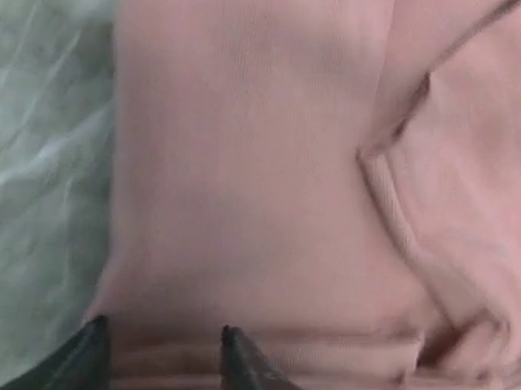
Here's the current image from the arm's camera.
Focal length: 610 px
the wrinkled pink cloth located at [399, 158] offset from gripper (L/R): right 6.0 cm
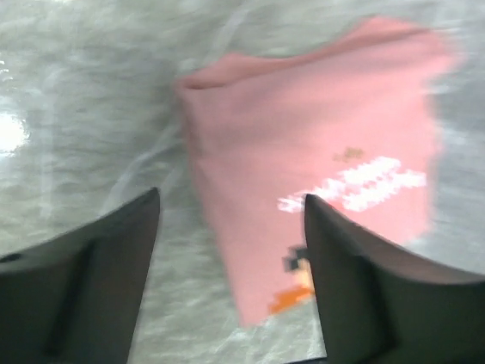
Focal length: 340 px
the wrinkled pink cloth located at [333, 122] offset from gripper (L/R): right 7.7 cm
